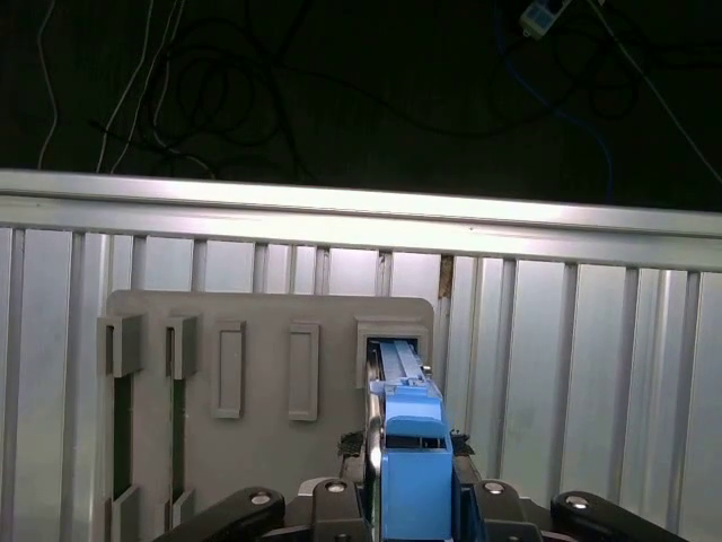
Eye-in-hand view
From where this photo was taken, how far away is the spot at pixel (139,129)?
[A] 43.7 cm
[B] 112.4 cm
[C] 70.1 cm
B
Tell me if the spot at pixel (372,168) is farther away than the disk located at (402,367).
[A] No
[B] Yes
B
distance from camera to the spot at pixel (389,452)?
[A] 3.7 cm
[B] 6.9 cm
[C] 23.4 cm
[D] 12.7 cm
D
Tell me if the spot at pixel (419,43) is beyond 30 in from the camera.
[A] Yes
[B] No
A
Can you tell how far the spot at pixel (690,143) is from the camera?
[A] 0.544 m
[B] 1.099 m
B
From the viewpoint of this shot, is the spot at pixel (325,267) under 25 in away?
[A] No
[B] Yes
B
